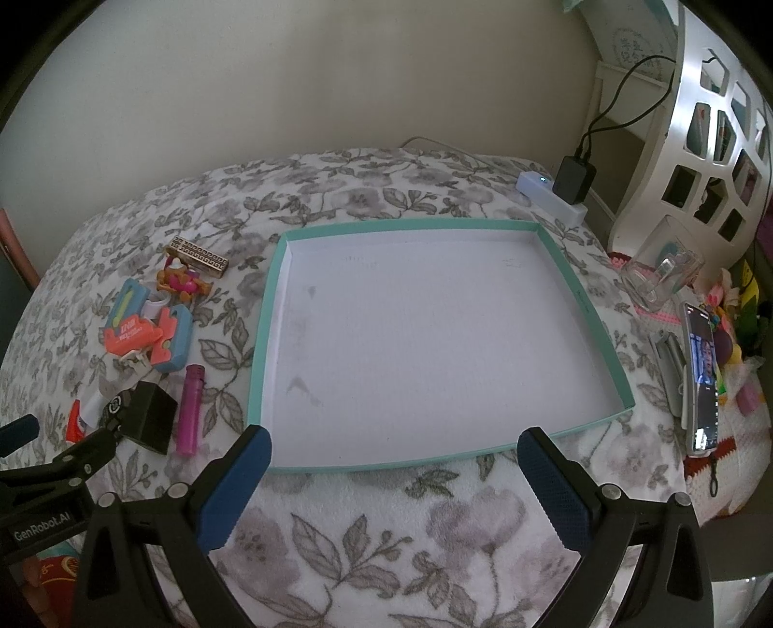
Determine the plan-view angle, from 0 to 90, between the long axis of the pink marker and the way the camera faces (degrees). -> 7 degrees
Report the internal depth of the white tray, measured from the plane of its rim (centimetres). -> 2 cm
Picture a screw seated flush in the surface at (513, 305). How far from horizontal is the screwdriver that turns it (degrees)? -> 90 degrees
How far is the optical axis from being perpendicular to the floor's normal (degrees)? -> 53 degrees
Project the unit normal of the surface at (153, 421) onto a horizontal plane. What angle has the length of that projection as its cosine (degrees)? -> 2 degrees
